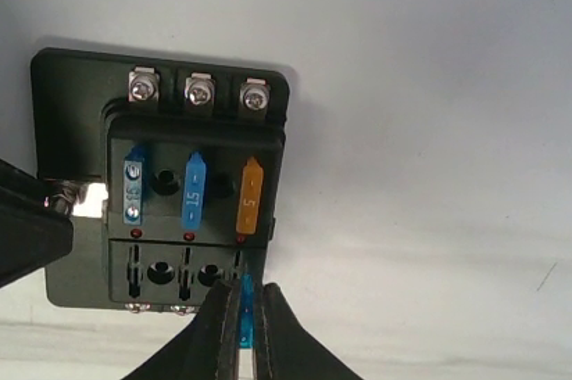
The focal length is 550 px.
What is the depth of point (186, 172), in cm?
14.1
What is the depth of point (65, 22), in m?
0.15
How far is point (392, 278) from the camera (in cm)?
20.0
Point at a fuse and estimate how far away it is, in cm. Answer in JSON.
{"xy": [254, 175], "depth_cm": 14.4}
